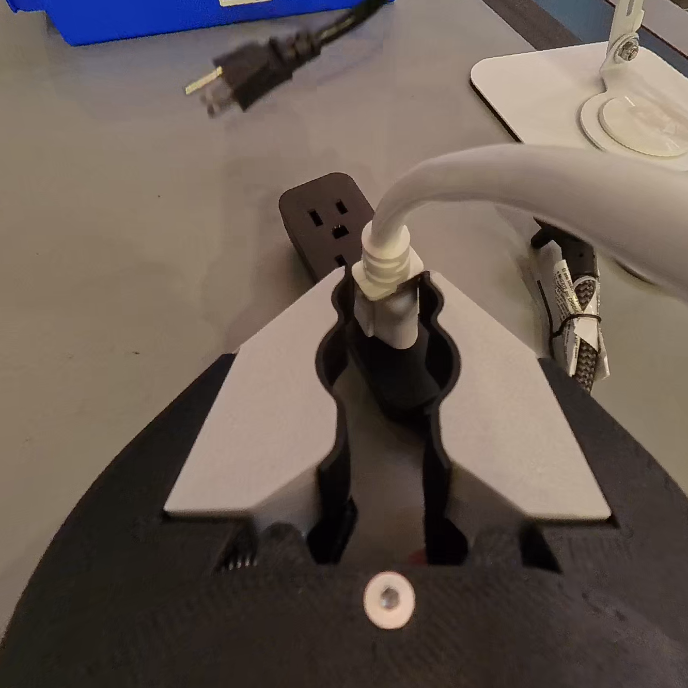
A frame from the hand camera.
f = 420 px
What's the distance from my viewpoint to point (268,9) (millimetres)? 325
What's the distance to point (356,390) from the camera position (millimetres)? 182
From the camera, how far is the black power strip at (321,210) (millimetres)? 190
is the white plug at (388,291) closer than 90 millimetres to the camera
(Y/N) N
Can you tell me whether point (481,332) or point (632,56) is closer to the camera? point (481,332)
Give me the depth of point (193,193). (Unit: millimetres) 241
